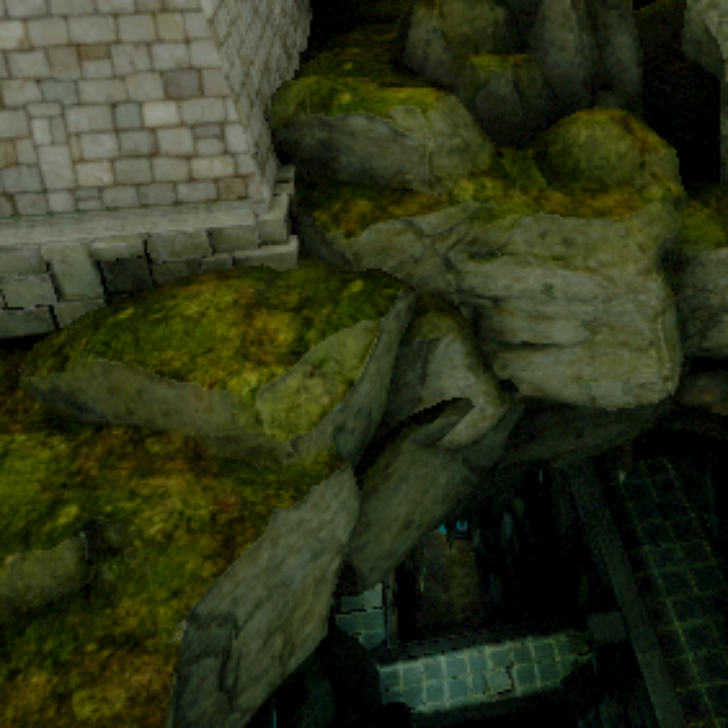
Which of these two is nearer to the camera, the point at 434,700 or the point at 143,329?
the point at 143,329

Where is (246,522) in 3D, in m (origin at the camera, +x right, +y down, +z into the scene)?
(-1.07, 1.48, 9.04)

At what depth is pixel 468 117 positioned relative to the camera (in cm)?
1198

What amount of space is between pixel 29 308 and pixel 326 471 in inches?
190

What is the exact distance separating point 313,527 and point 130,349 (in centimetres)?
304

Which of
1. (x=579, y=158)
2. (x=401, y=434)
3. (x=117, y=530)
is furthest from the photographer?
(x=579, y=158)

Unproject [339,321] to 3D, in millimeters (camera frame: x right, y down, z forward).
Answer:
(-240, -580, 10375)

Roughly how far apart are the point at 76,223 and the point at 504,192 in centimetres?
563

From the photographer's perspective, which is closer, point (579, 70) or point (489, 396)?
point (489, 396)

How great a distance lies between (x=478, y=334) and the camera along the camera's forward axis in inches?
464

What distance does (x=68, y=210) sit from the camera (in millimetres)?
11419

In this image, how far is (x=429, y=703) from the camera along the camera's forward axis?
30810 mm

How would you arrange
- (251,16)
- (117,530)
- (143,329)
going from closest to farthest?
1. (117,530)
2. (143,329)
3. (251,16)

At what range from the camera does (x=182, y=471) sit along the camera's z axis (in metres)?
9.52

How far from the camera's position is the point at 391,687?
31.5 m

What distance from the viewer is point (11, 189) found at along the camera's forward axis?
11.3 metres

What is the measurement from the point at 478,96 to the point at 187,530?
24.8 ft

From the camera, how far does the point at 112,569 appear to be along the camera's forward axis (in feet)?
28.8

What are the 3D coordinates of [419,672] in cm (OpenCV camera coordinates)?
(230, 1052, 3176)

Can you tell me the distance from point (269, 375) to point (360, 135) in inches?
157

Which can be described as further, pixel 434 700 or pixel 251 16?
pixel 434 700

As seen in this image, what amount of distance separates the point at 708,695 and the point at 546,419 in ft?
42.6

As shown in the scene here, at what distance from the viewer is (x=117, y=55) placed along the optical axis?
10517 mm
